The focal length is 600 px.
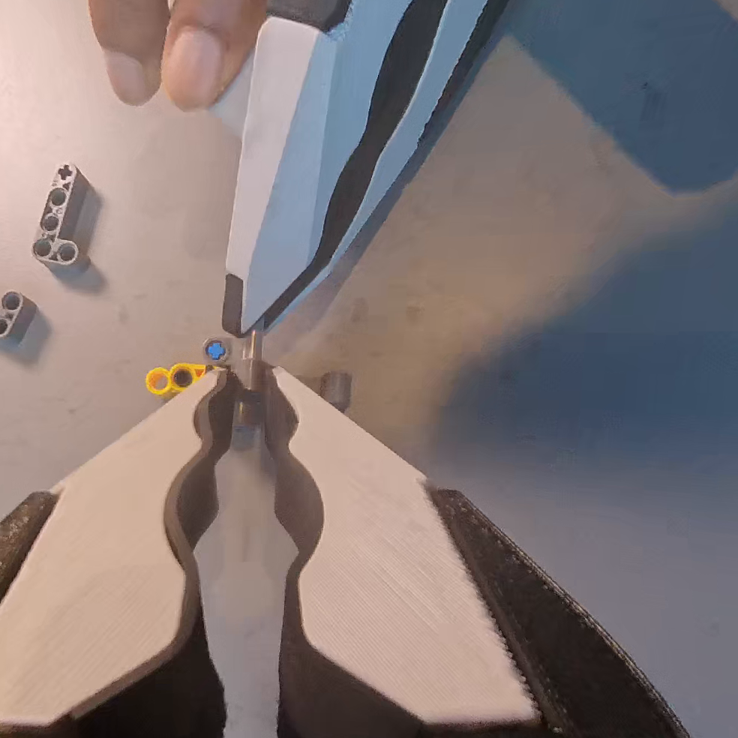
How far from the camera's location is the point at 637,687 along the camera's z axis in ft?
0.233

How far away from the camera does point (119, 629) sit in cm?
6.6

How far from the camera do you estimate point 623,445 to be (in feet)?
0.556

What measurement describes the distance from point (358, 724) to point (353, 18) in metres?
0.113

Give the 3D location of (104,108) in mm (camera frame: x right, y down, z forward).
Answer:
(-86, -82, 190)

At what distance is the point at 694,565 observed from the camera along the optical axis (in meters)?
0.163

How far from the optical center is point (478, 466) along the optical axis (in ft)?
0.548

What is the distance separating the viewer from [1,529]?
77 millimetres

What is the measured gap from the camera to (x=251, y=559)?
0.522ft

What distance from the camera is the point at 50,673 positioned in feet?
0.193

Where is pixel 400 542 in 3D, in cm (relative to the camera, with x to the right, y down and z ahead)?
(0.4, 2.6, 8.7)

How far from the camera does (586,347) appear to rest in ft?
0.576

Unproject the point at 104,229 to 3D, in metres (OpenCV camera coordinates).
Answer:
(-0.083, -0.043, 0.181)
